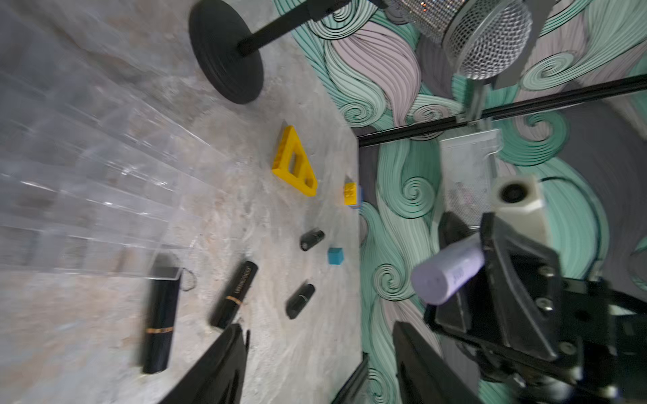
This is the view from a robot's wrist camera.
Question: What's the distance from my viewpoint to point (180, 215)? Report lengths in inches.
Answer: About 8.9 in from the camera.

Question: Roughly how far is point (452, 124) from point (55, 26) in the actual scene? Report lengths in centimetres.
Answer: About 90.3 cm.

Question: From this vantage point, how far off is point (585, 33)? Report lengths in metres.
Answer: Looks like 0.515 m.

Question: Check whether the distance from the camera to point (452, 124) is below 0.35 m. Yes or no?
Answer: No

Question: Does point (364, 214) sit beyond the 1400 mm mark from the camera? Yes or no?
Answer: No

